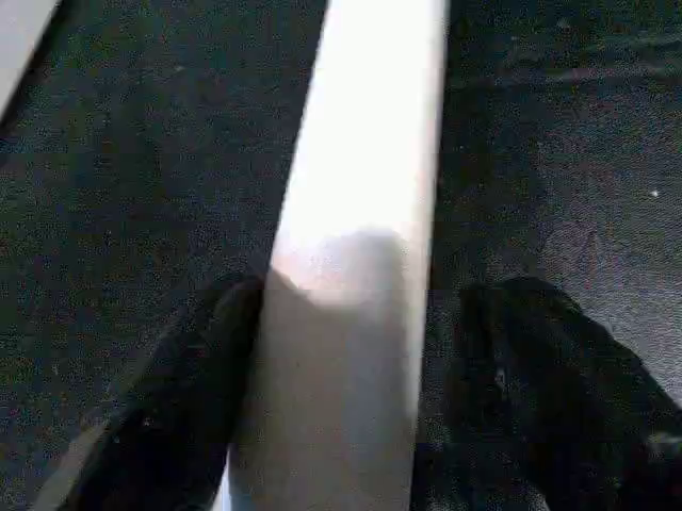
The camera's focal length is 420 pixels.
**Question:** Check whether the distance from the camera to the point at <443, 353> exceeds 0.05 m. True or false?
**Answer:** True.

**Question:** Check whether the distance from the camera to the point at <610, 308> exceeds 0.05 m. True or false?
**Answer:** True.

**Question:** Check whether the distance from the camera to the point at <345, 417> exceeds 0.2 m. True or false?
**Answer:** False.

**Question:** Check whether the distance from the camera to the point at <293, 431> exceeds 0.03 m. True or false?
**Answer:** True.

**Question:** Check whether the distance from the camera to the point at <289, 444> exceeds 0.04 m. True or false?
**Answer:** True.

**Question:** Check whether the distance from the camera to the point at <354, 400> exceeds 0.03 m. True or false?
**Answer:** True.

